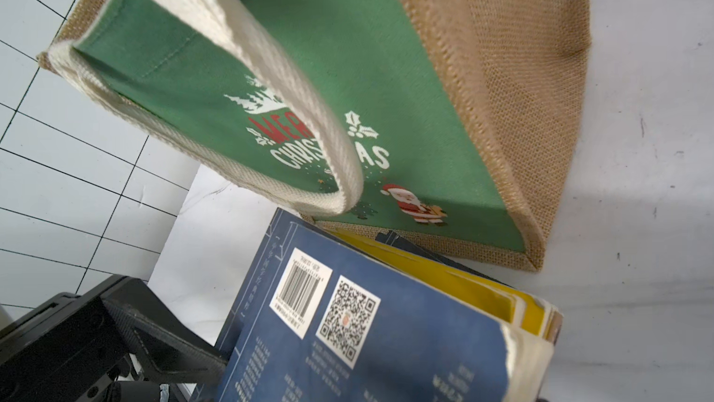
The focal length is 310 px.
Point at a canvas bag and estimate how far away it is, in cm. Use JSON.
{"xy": [374, 89], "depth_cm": 12.8}
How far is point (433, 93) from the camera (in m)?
0.116
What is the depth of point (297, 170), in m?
0.209
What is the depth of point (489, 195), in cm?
17.1
